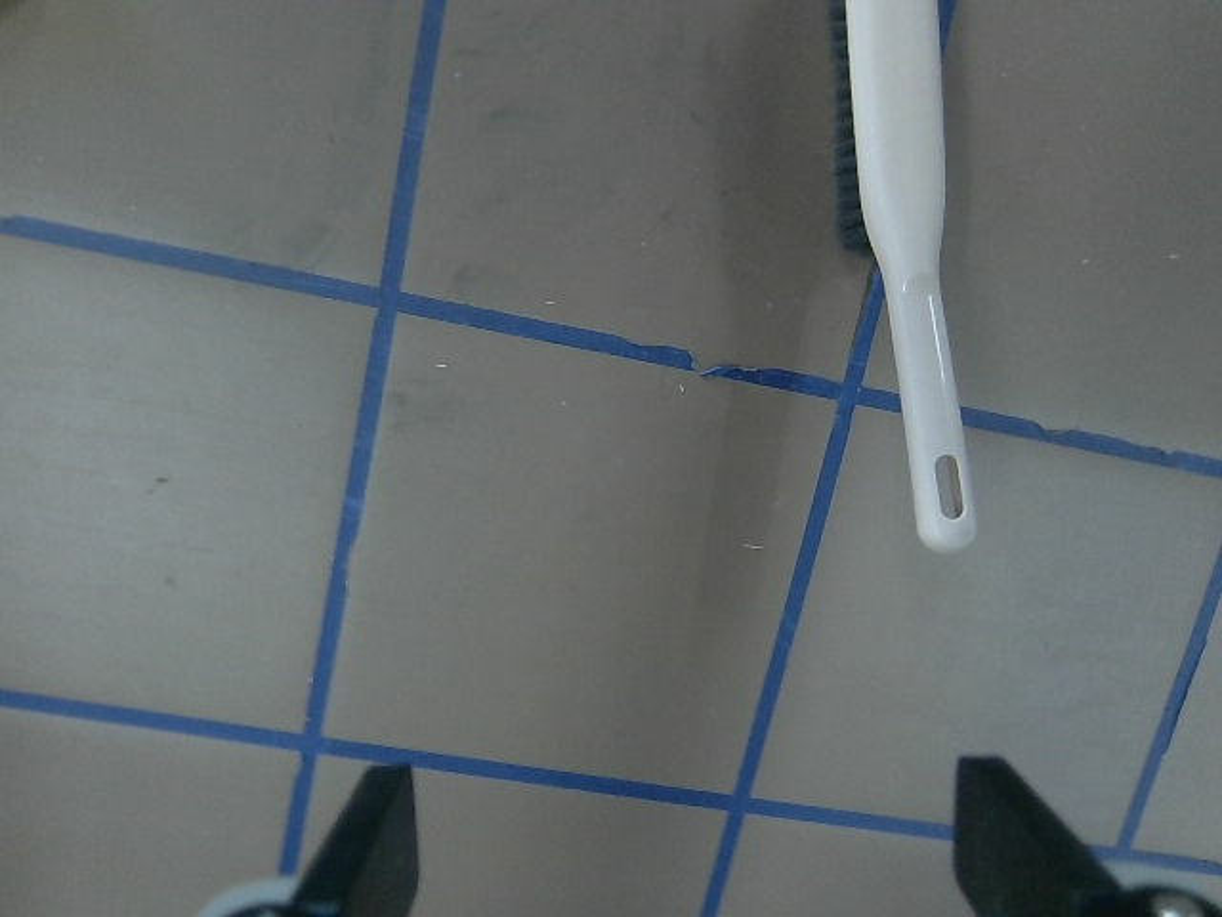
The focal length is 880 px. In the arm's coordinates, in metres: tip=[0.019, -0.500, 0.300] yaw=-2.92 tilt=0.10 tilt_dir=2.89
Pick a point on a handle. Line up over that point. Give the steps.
Handle: pixel (944, 505)
Spot straight below the gripper: (590, 491)
Gap right in the picture ~ 0.157 m
Gap up in the picture ~ 0.001 m
Picture right, in the arm's axes = (cos(yaw), sin(yaw)) = (cos(-2.92), sin(-2.92)) = (-0.976, -0.220)
Picture up, in the arm's axes = (-sin(yaw), cos(yaw)) = (0.220, -0.976)
Move = gap right * picture right + gap up * picture up = 0.157 * (-0.976, -0.220) + 0.001 * (0.220, -0.976) = (-0.153, -0.036) m
New position = tip + move = (0.019, -0.500) + (-0.153, -0.036) = (-0.134, -0.536) m
Distance to move = sqrt((-0.153)**2 + (-0.036)**2) = 0.157 m
Lined up to begin with (within 0.02 m)? 0.157 >= 0.02, so no
